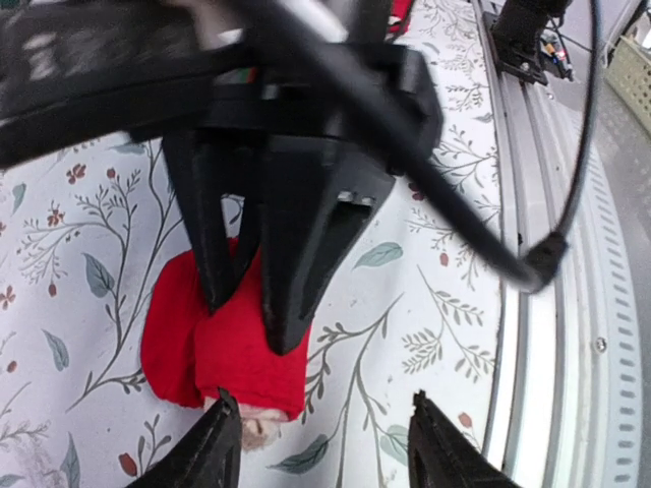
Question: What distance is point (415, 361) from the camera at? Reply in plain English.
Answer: The z-distance from the camera to point (415, 361) is 15.5 cm.

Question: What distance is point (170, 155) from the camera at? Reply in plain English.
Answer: The z-distance from the camera to point (170, 155) is 10.9 cm.

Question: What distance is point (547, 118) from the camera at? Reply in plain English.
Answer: The z-distance from the camera to point (547, 118) is 28.5 cm.

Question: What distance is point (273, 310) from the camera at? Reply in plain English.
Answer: The z-distance from the camera to point (273, 310) is 11.2 cm.

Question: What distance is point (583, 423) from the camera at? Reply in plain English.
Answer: The z-distance from the camera to point (583, 423) is 13.9 cm.

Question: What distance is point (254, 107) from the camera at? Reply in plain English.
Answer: The z-distance from the camera to point (254, 107) is 9.3 cm.

